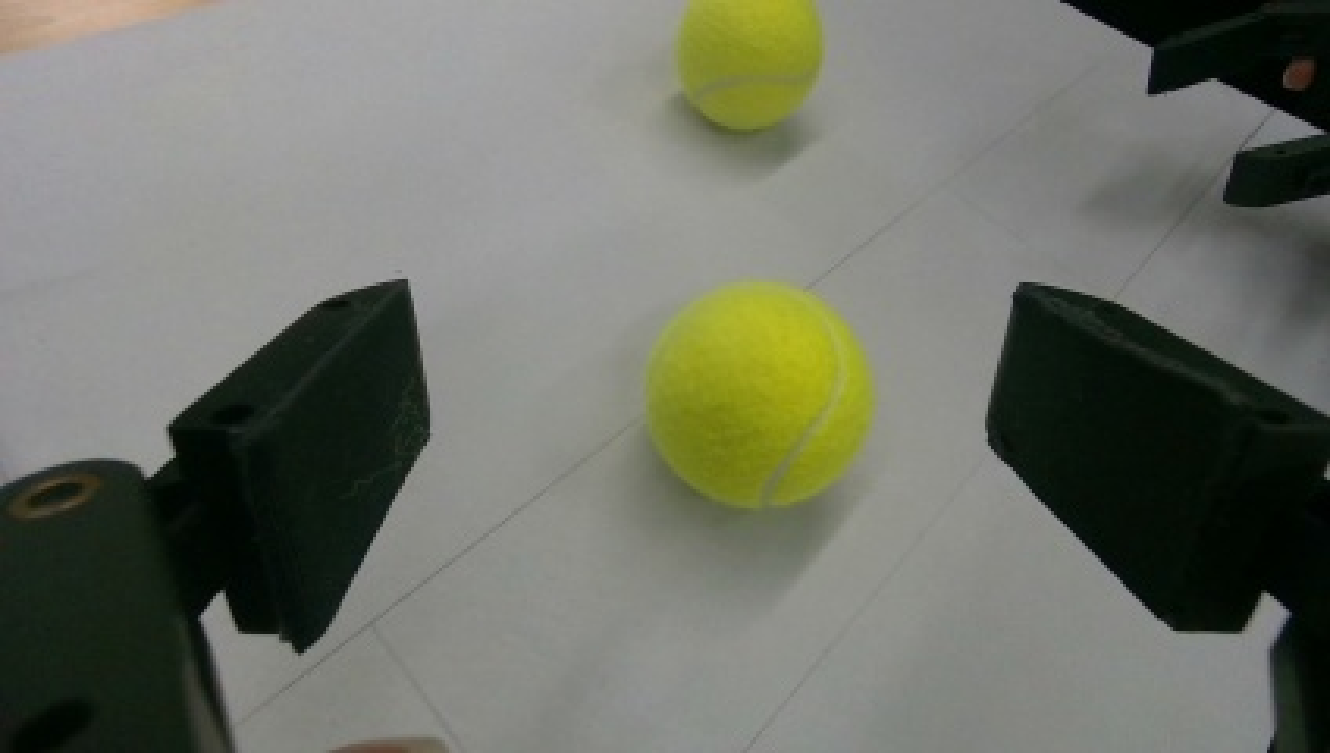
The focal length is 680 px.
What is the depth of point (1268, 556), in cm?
6.7
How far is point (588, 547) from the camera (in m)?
0.202
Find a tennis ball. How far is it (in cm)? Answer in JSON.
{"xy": [760, 381], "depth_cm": 17.3}
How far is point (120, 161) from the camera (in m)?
0.260
